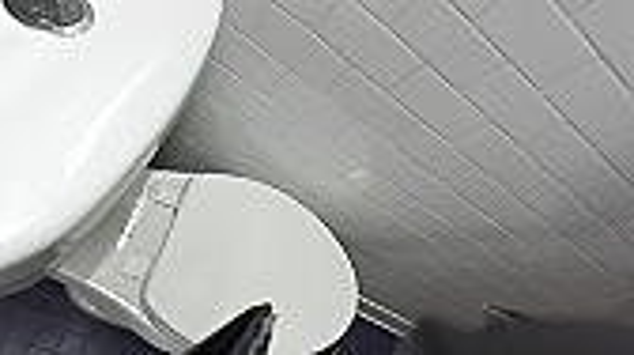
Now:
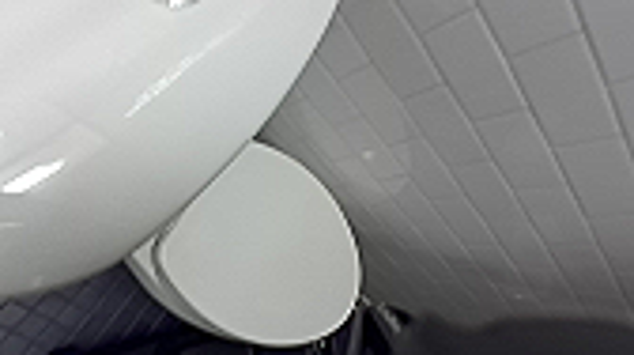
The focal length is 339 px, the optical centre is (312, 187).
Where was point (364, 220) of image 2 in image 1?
[343, 222]
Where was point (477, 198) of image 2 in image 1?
[429, 163]
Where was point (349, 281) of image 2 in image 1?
[344, 283]
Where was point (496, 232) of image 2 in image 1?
[459, 191]
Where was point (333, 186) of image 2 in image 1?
[302, 196]
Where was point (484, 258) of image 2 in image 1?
[463, 221]
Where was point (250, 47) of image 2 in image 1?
[142, 59]
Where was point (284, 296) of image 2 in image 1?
[283, 312]
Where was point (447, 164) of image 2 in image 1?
[389, 140]
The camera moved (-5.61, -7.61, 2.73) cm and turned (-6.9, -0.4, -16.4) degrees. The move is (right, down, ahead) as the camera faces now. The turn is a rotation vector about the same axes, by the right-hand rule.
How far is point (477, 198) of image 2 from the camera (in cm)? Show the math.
Match in image 1: (429, 163)
Lens distortion: small
Without the rotation = (429, 163) rotated by (6.9, 0.4, 16.4) degrees = (441, 157)
Parallax in y = 157 − 198 = -41 px
Pixels from centre = 157 − 187 = -30 px
Depth = (focal length × move down − pixels from centre × move ahead) / parallax = (339 × (-7.61) − (-30) × 2.73) / (-41) = (-2579.79 − (-81.9)) / (-41) = -2497.89 / (-41) = 60.9 cm
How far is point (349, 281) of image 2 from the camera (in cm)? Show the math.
Match in image 1: (344, 283)
Lens distortion: small
Without the rotation = (344, 283) rotated by (6.9, 0.4, 16.4) degrees = (324, 246)
Parallax in y = 246 − 281 = -35 px
Pixels from centre = 246 − 187 = 59 px
Depth = (focal length × move down − pixels from centre × move ahead) / parallax = (339 × (-7.61) − 59 × 2.73) / (-35) = (-2579.79 − 161.07) / (-35) = -2740.86 / (-35) = 78.3 cm
